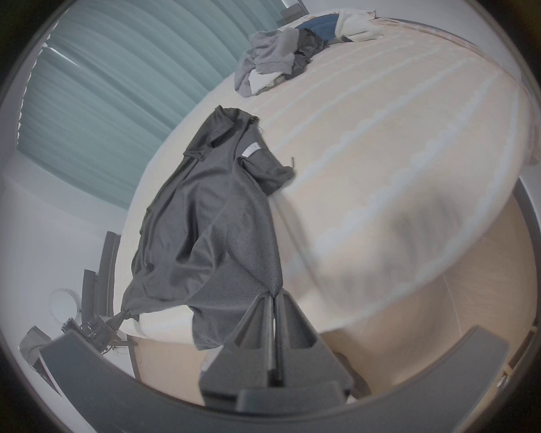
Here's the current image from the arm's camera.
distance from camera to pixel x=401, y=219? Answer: approximately 0.093 m
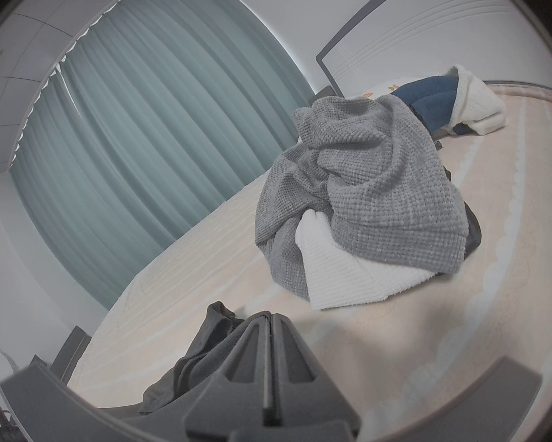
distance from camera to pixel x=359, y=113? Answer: approximately 0.137 m
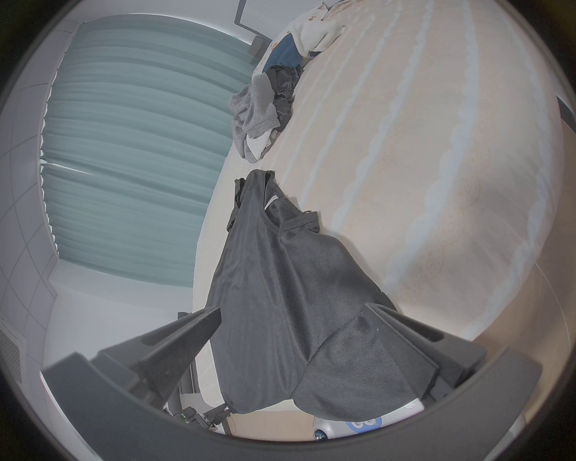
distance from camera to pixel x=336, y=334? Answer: approximately 0.112 m
